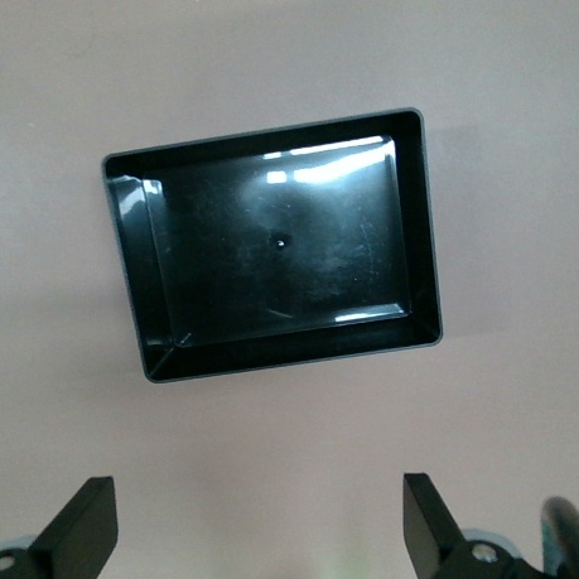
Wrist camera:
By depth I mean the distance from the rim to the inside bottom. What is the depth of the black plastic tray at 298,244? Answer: Around 8.6 cm
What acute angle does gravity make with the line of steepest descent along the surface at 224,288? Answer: Around 90°
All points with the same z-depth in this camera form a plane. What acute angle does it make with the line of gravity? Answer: Around 80°
